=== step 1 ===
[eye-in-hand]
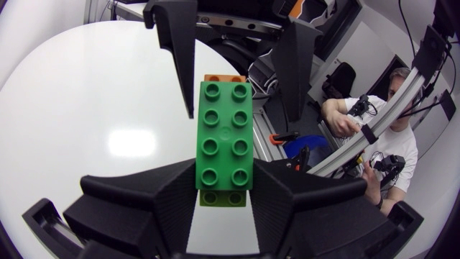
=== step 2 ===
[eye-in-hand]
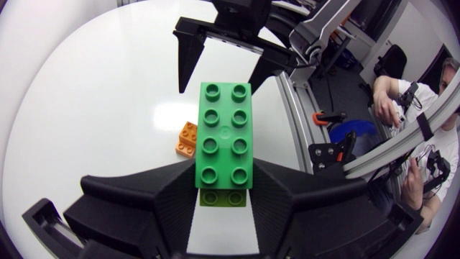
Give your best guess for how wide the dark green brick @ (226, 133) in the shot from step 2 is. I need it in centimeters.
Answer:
3.2
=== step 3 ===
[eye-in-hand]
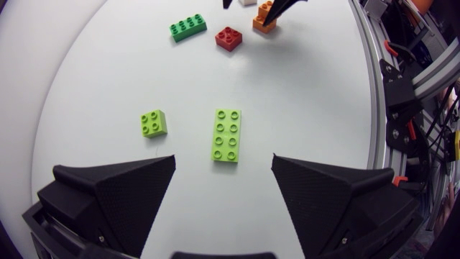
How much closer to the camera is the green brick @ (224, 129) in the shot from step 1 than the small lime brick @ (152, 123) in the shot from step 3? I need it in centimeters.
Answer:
11.2
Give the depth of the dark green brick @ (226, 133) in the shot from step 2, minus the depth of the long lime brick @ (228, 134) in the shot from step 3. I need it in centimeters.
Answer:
-9.8
